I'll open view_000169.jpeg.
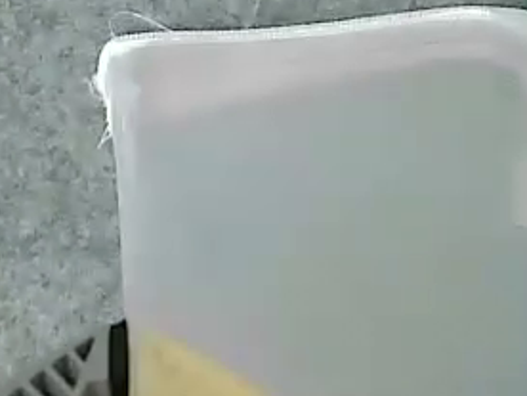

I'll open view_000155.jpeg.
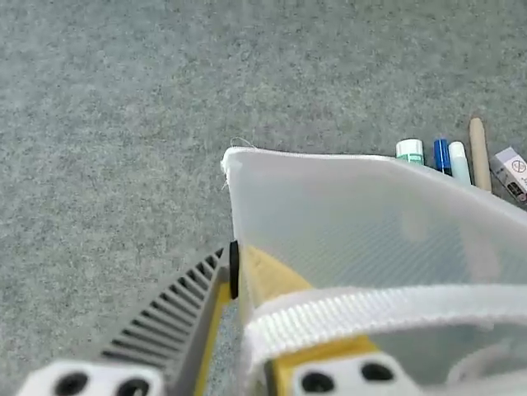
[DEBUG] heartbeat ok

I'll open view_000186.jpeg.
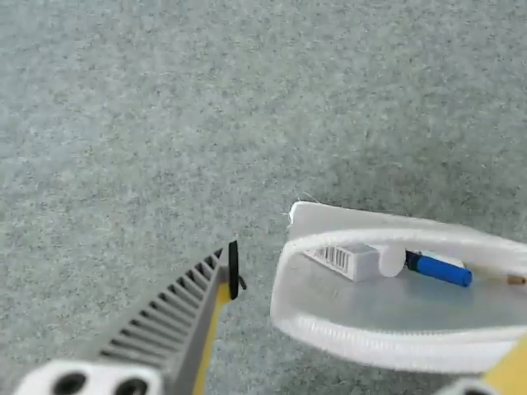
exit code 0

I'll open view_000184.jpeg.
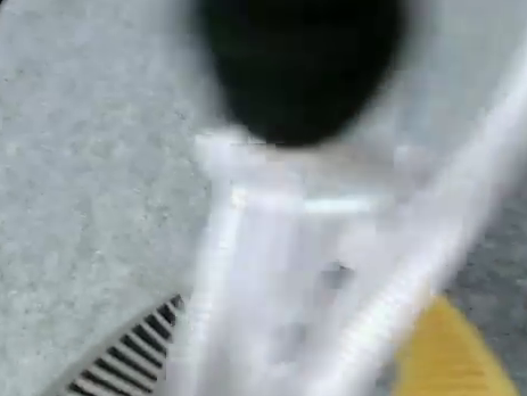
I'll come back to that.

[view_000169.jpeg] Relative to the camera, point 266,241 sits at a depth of 19.3cm.
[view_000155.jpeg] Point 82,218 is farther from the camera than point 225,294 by 19.7cm.
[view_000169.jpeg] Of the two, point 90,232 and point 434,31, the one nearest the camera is point 434,31.
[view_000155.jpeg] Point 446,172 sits 28.4cm from the camera.
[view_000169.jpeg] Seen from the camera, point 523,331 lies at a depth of 20.1cm.
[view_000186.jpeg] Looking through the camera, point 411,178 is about 33.2cm away.
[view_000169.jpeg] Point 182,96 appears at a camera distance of 19.8cm.
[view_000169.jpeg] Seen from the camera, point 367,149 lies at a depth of 20.1cm.
